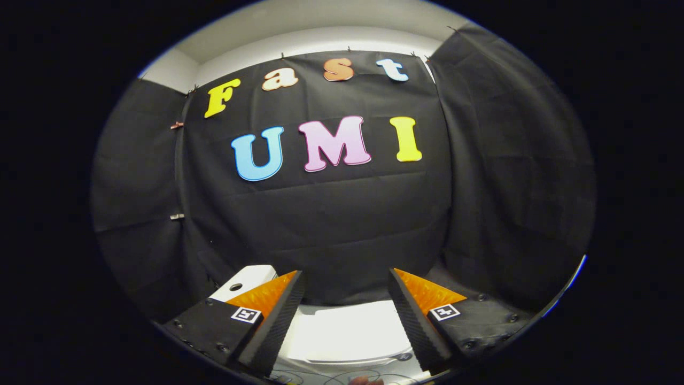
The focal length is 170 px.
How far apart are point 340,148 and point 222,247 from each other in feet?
3.452

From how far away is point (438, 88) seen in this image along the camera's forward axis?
39.04 inches

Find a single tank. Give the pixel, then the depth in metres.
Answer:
(243, 282), 0.428 metres

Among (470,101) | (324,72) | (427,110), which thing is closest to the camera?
(470,101)

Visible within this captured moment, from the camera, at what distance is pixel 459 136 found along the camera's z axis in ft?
3.196

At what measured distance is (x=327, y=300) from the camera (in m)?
1.054

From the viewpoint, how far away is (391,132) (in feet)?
3.254

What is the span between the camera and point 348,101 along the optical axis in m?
0.949

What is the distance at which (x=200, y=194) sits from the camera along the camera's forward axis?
0.846 m

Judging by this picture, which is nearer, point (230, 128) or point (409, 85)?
point (230, 128)

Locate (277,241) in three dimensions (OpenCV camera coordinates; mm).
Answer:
(-397, 274, 926)

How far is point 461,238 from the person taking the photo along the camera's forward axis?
40.85 inches

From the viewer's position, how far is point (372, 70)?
0.950m

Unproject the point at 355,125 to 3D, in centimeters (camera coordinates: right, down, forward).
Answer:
(5.0, -51.0, 96.2)

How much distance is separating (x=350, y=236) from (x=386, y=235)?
224 mm

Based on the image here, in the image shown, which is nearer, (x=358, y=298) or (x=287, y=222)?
(x=287, y=222)

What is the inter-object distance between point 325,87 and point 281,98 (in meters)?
0.298

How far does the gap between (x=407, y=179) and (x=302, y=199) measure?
63.1cm
